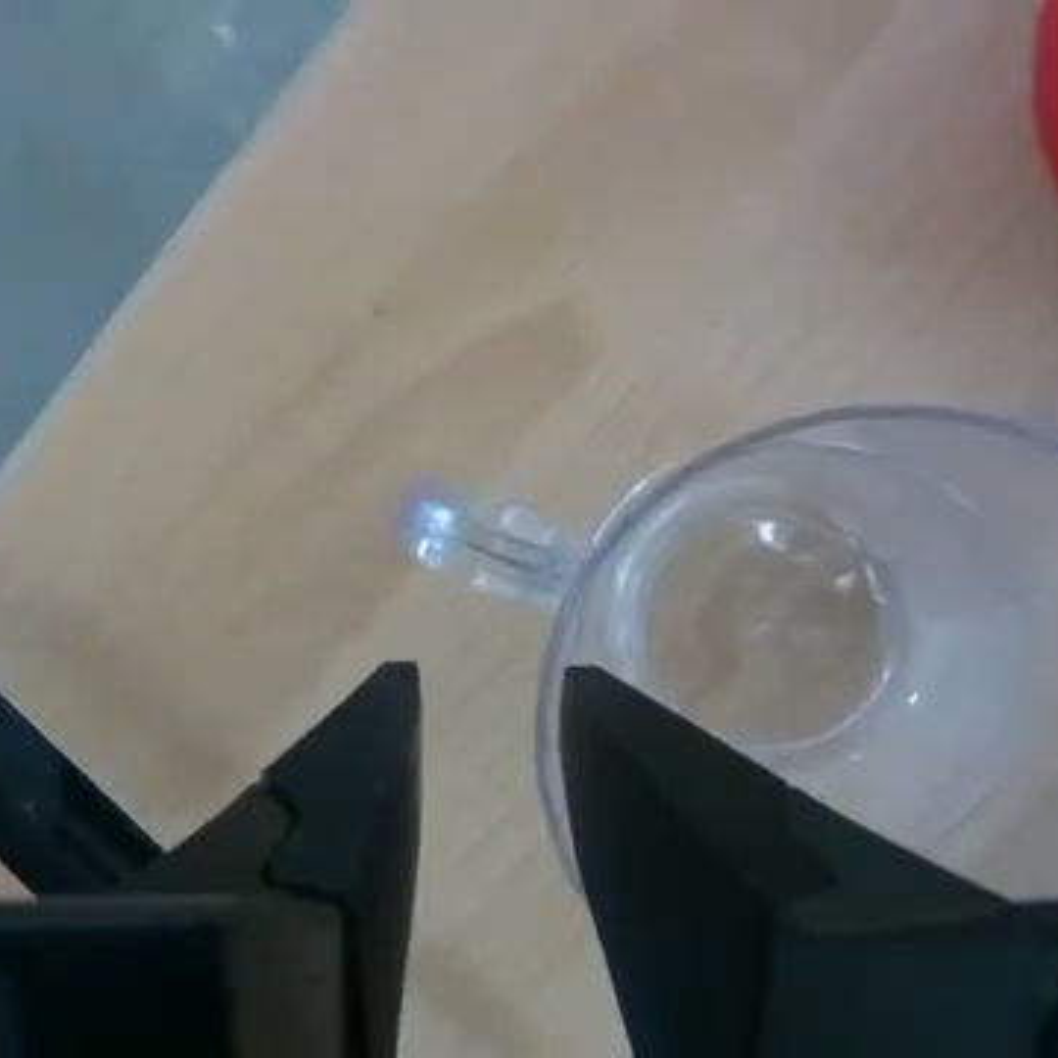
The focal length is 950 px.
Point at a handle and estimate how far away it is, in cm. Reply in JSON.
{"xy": [477, 539], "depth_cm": 22.9}
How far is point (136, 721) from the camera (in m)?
0.252
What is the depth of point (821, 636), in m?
0.213
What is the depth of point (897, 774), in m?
0.210
